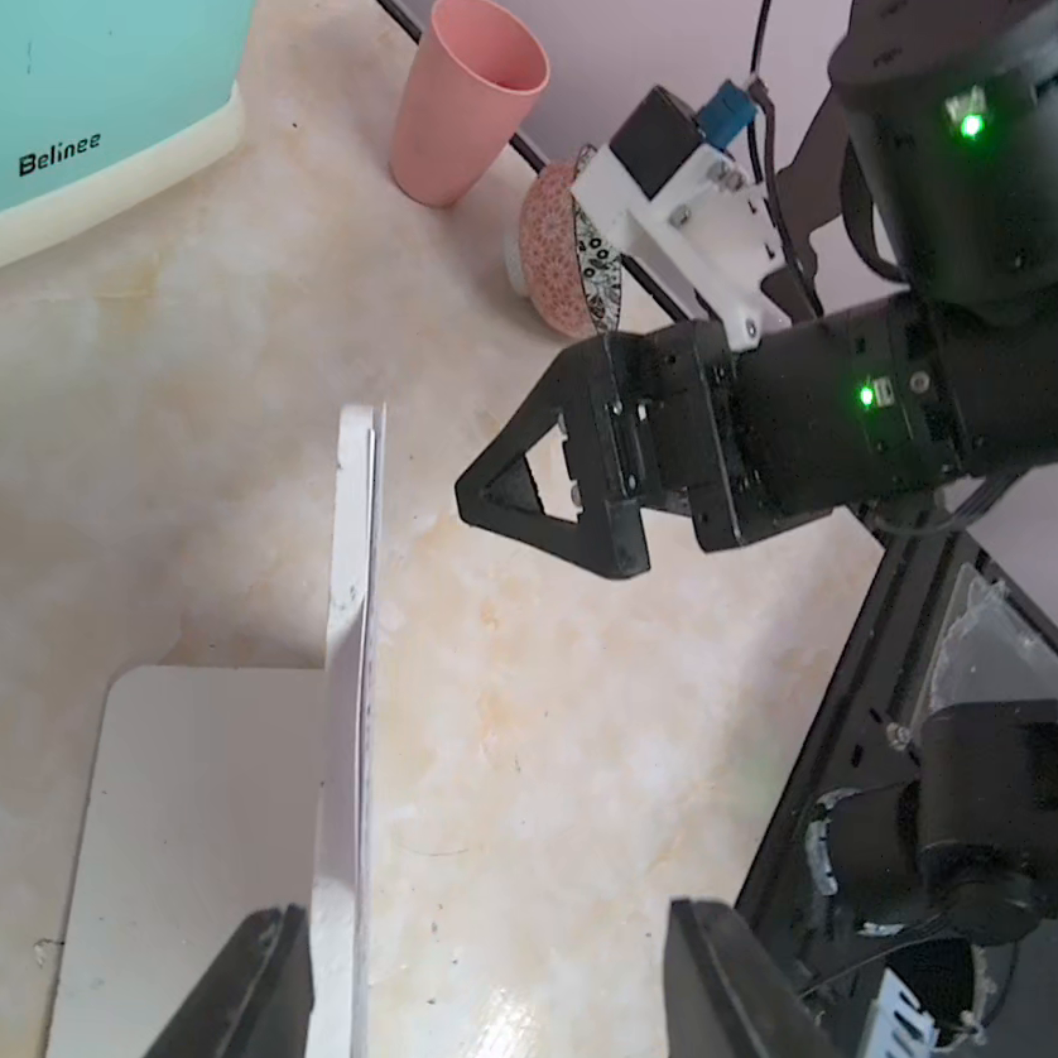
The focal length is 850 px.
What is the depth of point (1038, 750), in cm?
37.7
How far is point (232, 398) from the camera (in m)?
0.45
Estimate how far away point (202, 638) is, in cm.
38.6
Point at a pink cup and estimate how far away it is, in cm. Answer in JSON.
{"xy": [439, 128], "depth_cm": 52.2}
